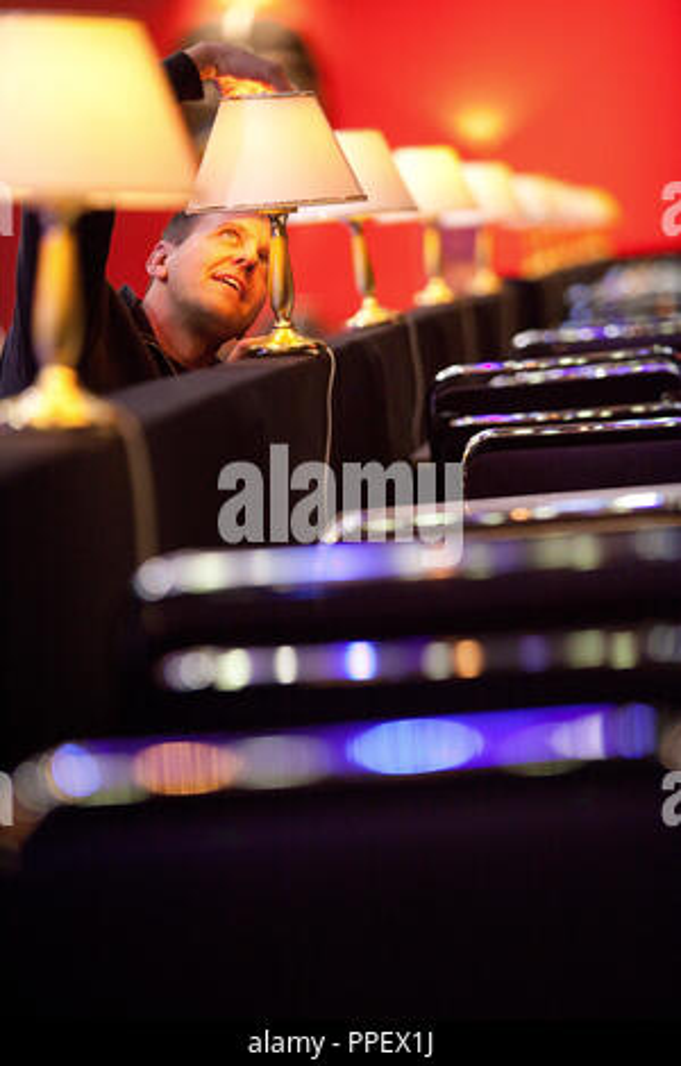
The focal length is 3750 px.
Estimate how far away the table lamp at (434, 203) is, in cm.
895.5
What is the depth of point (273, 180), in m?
5.67
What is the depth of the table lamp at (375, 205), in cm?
720.4
